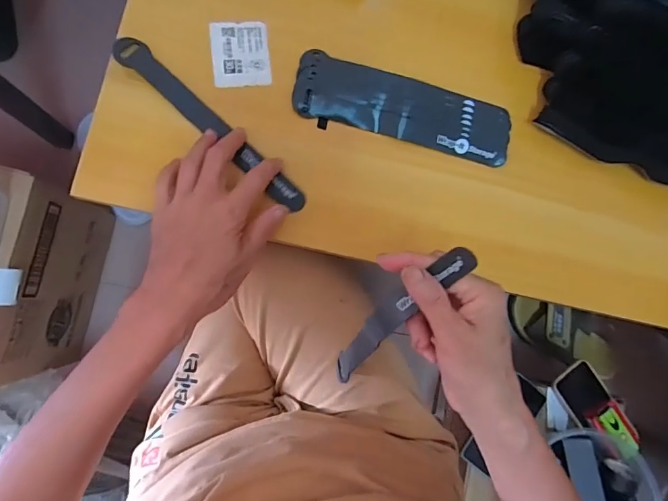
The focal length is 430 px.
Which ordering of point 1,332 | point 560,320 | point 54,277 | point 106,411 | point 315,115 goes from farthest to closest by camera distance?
1. point 560,320
2. point 54,277
3. point 1,332
4. point 315,115
5. point 106,411

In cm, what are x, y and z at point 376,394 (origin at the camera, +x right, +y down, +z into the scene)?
(4.1, 13.9, 41.3)

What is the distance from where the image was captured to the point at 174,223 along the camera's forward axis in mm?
311

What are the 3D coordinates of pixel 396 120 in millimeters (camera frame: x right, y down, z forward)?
(58, -119, 396)

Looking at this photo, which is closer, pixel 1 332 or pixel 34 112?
pixel 1 332

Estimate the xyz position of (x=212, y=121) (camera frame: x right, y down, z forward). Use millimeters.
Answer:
(-103, -110, 367)

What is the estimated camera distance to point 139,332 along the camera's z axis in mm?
278

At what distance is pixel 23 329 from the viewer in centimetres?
60.2

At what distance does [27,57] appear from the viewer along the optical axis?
2.795 ft

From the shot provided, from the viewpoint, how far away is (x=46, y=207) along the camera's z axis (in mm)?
588

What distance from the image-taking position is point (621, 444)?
0.684m

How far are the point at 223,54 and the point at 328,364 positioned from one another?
0.296 meters

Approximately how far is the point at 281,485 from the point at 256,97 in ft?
1.049

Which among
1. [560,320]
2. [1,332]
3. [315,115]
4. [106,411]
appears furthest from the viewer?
[560,320]

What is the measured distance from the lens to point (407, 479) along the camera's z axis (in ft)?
1.271

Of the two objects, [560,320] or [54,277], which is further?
[560,320]

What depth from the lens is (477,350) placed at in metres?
0.271

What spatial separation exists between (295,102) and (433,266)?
0.192 metres

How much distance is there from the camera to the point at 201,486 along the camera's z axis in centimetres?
34.6

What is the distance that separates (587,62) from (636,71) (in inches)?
1.65

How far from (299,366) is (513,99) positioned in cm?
34.1

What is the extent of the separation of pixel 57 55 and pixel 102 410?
2.846 feet

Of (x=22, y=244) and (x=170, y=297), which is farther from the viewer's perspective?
(x=22, y=244)
